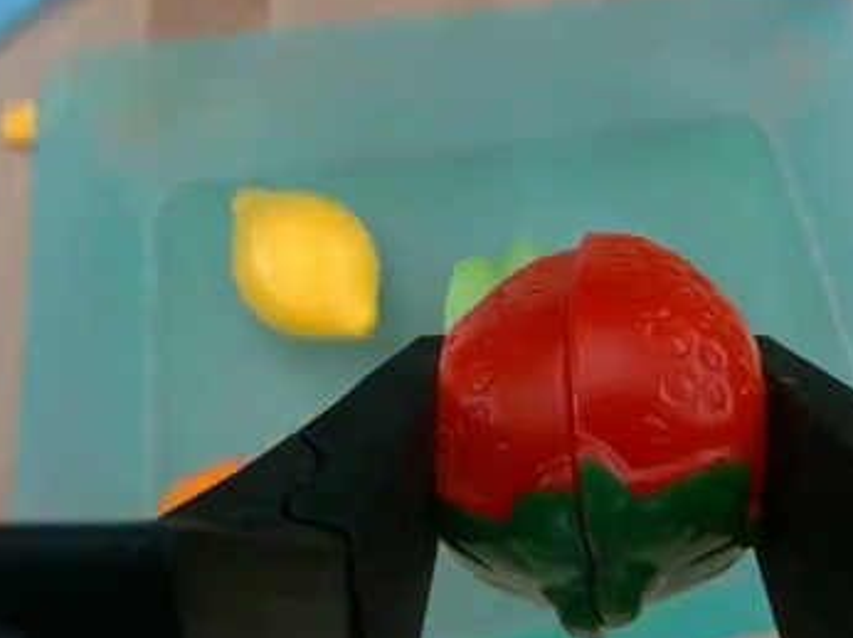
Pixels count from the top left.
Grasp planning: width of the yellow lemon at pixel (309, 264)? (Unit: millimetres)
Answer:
Roughly 45 millimetres
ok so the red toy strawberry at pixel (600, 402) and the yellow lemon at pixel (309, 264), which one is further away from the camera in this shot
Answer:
The yellow lemon
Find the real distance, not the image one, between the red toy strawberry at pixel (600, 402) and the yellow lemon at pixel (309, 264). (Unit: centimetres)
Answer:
Roughly 17.3 centimetres
